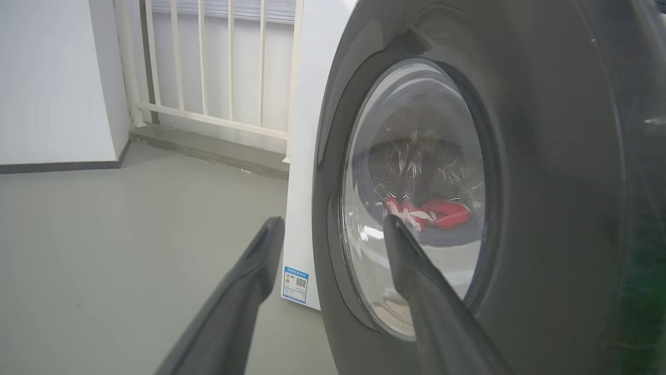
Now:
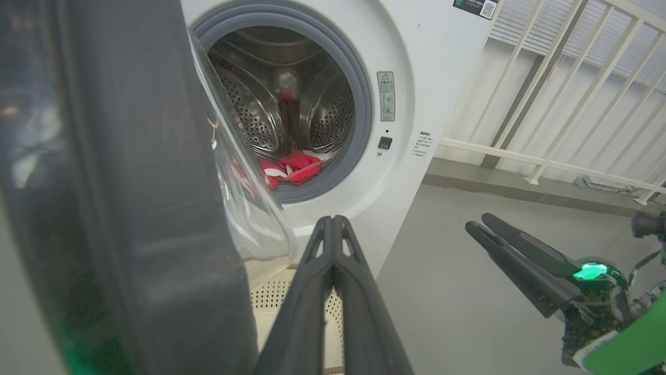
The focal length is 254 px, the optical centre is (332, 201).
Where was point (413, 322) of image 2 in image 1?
out of view
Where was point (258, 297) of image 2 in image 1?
hidden
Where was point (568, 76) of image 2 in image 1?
out of view
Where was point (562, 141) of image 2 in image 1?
out of view
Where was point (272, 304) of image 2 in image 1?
hidden
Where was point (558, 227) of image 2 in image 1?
out of view
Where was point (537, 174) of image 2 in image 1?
out of view
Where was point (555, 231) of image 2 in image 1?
out of view
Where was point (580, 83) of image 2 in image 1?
out of view
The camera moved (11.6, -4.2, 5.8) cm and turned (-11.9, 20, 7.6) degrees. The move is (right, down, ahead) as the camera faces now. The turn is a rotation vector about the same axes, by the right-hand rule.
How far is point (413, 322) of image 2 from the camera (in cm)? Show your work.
In image 1: out of view, so can't triangulate
Depth: about 71.5 cm
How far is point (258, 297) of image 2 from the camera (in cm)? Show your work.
In image 1: hidden, so can't triangulate
Depth: about 61.8 cm
